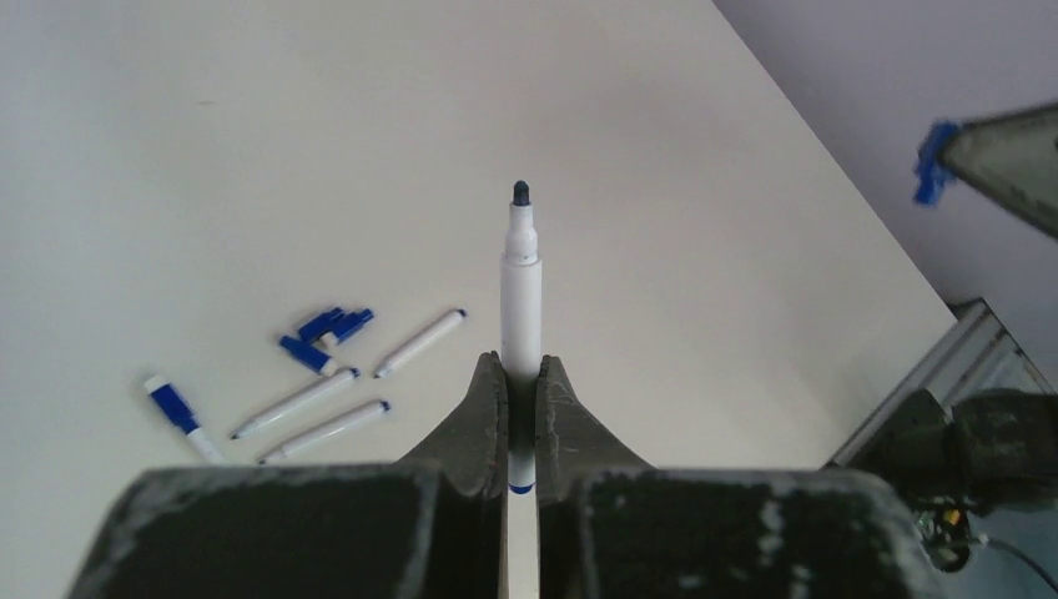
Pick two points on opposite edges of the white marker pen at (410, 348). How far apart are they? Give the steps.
Actual span ≈ 8.4 cm
Endpoints: (374, 374), (465, 310)
Apparent span = √((465 - 374)² + (374 - 310)²) = 111 px
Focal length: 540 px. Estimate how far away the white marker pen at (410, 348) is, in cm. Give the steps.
Distance = focal length × actual span / apparent span = 540 × 8.4 / 111 = 40.9 cm
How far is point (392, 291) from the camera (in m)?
0.413
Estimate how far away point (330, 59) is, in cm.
47.7
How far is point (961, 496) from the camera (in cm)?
44.3
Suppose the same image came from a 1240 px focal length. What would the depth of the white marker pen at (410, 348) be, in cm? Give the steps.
Distance = focal length × actual span / apparent span = 1240 × 8.4 / 111 = 93.8 cm
